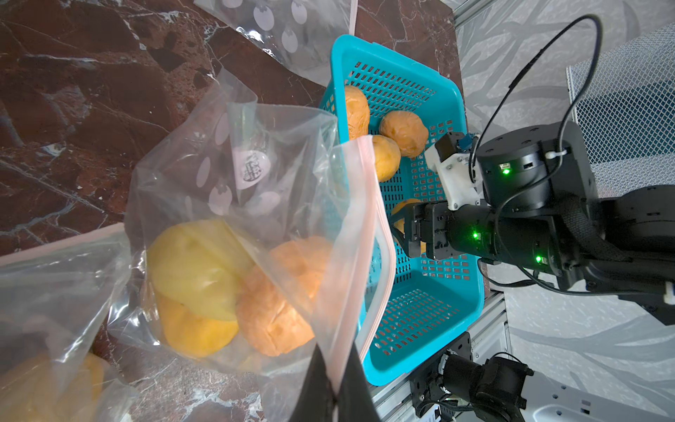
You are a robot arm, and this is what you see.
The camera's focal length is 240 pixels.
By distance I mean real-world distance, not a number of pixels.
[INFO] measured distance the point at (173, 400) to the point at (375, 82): 0.408 m.
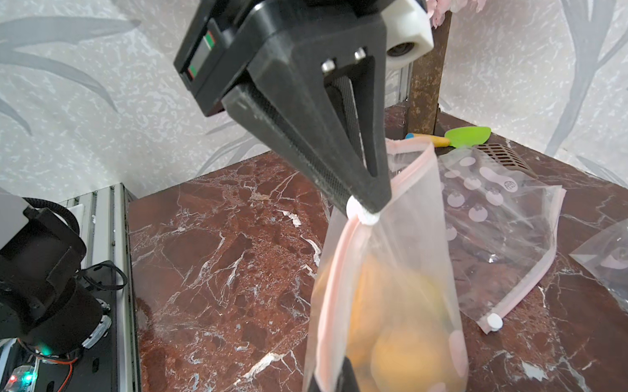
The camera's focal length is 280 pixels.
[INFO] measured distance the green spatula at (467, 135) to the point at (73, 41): 0.699 m.
